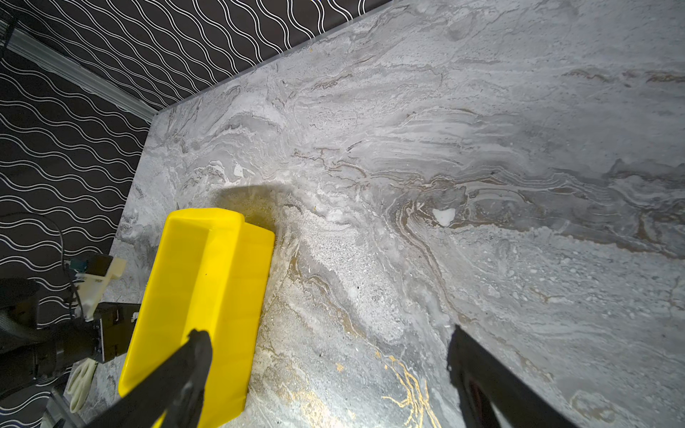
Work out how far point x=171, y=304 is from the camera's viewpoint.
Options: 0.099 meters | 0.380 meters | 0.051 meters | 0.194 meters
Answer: 0.380 meters
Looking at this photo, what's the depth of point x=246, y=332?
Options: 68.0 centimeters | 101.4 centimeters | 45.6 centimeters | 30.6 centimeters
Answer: 30.6 centimeters
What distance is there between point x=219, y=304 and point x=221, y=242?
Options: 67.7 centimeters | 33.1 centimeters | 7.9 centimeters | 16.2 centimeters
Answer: 16.2 centimeters
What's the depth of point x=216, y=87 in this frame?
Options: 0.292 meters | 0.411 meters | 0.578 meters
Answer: 0.578 meters
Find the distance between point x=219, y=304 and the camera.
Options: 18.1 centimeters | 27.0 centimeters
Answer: 27.0 centimeters
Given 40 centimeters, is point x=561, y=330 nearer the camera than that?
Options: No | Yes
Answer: Yes
